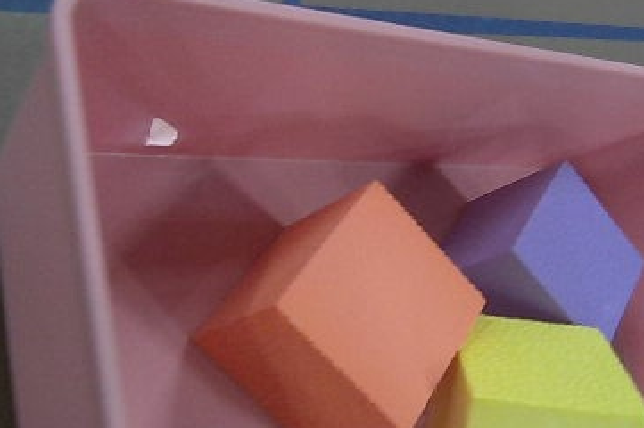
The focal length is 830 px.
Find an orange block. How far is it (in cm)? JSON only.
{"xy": [343, 329], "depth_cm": 25.7}
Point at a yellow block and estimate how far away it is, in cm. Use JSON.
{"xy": [541, 418], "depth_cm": 26.9}
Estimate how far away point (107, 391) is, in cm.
17.3
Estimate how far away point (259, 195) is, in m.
0.322
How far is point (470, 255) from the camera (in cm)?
33.8
